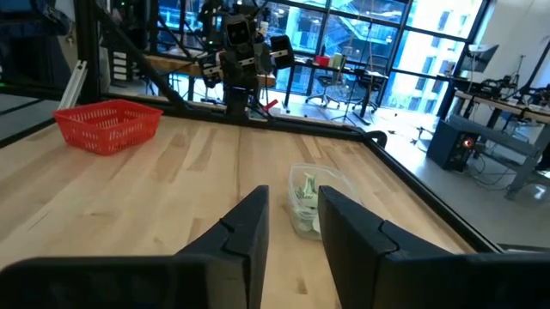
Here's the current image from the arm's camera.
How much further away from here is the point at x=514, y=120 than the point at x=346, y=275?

~3.21 metres.

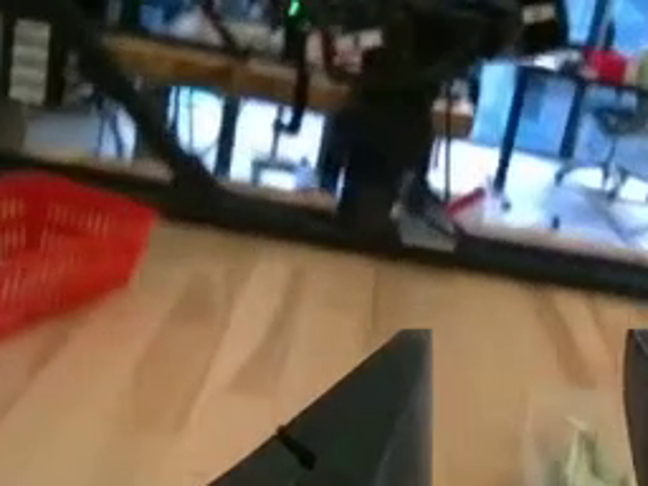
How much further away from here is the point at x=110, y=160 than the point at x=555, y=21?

~0.25 metres.

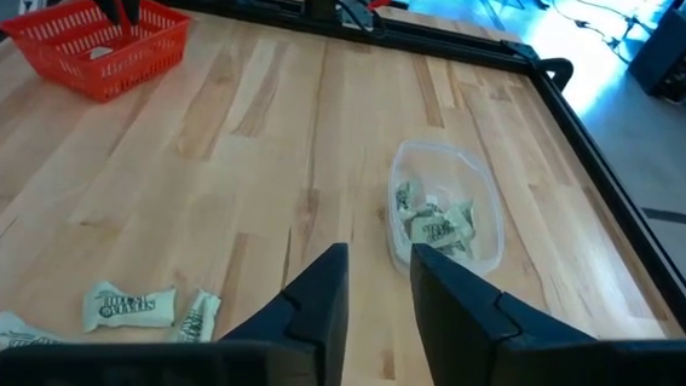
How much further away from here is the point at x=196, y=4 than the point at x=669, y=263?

~0.22 metres.

